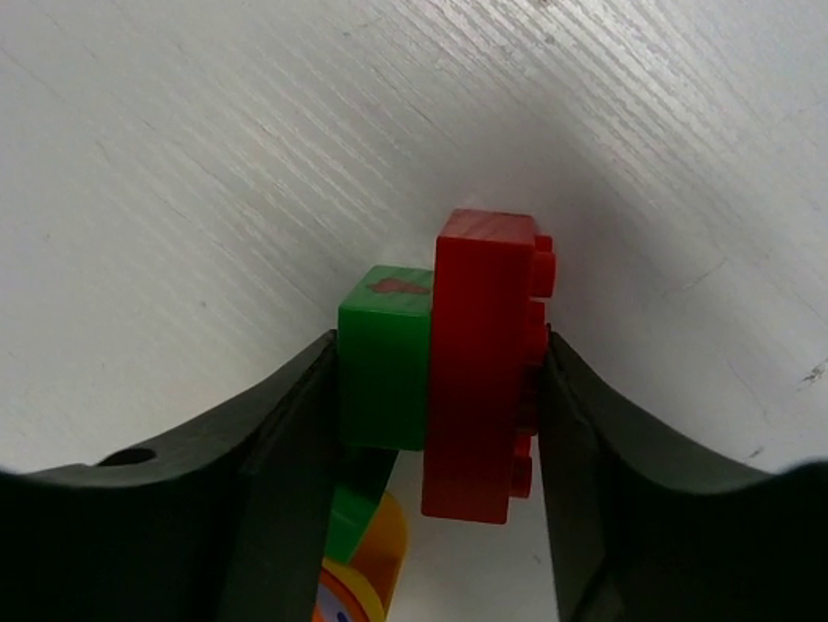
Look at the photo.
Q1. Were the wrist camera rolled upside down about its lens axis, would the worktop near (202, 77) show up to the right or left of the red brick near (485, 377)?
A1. Right

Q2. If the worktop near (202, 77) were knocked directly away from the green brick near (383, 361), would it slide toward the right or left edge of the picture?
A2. Left

